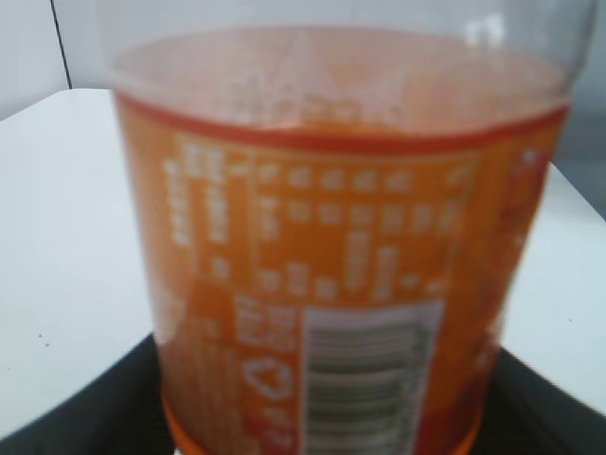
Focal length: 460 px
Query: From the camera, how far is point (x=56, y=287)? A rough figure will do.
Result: 27 cm
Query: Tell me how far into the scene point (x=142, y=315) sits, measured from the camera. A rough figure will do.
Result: 25 cm
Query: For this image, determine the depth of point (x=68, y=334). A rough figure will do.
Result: 24 cm
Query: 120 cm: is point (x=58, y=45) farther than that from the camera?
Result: no
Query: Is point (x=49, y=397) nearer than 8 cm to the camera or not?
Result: no
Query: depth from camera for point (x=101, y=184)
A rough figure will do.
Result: 39 cm
